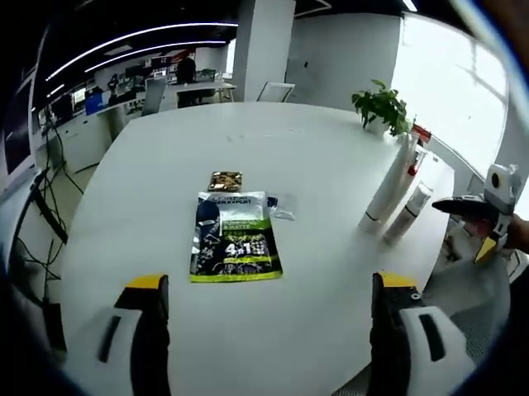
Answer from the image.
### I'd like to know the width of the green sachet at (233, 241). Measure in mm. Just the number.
117

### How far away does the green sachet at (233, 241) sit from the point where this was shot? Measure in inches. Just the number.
9

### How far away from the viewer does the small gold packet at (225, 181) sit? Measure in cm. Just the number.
34

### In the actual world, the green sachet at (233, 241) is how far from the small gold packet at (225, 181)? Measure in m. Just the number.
0.15

